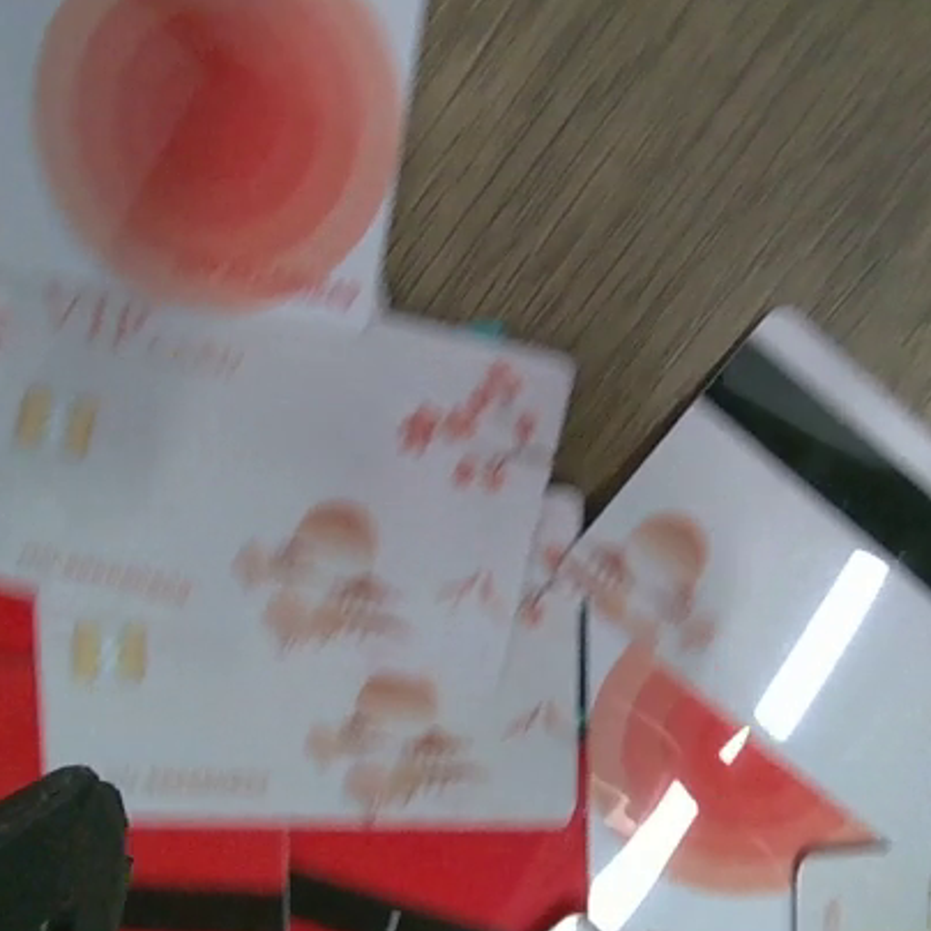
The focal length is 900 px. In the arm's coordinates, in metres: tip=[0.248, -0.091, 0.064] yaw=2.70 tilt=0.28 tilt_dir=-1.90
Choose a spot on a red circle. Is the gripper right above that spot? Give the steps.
Red circle: at (220, 111)
Spot straight below the gripper: (550, 667)
Error right in the image ~ -0.049 m
Error up in the image ~ 0.085 m
Image right, in the arm's axes = (cos(yaw), sin(yaw)) = (cos(2.70), sin(2.70)) = (-0.904, 0.427)
Image up, in the arm's axes = (-sin(yaw), cos(yaw)) = (-0.427, -0.904)
Move = error right * image right + error up * image up = -0.049 * (-0.904, 0.427) + 0.085 * (-0.427, -0.904) = (0.008, -0.098) m
Target = tip + move = (0.248, -0.091) + (0.008, -0.098) = (0.256, -0.189) m
Length of the move = sqrt(0.008**2 + (-0.098)**2) = 0.098 m
Lined up (within 0.02 m)? 0.098 >= 0.02, so no
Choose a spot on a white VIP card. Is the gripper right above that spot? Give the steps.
White VIP card: at (169, 125)
Spot straight below the gripper: (550, 667)
Error right in the image ~ -0.057 m
Error up in the image ~ 0.084 m
Image right, in the arm's axes = (cos(yaw), sin(yaw)) = (cos(2.70), sin(2.70)) = (-0.904, 0.427)
Image up, in the arm's axes = (-sin(yaw), cos(yaw)) = (-0.427, -0.904)
Move = error right * image right + error up * image up = -0.057 * (-0.904, 0.427) + 0.084 * (-0.427, -0.904) = (0.016, -0.100) m
Target = tip + move = (0.248, -0.091) + (0.016, -0.100) = (0.264, -0.191) m
Length of the move = sqrt(0.016**2 + (-0.100)**2) = 0.101 m
Lined up (within 0.02 m)? 0.101 >= 0.02, so no
